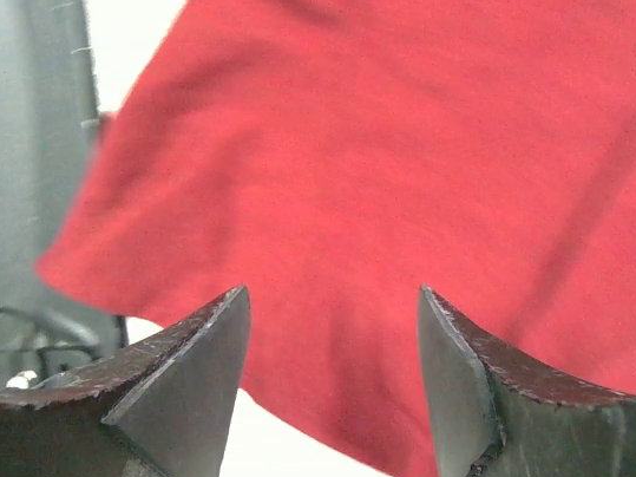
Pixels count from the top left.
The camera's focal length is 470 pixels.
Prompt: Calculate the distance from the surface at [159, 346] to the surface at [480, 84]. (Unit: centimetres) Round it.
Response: They're about 20cm apart.

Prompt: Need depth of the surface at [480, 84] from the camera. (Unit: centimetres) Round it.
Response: 22cm from the camera.

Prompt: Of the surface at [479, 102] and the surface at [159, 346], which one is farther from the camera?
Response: The surface at [479, 102] sits farther back.

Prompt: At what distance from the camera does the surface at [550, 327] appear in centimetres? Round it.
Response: I'd estimate 23cm.

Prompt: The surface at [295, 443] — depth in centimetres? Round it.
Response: Roughly 25cm from the viewpoint.

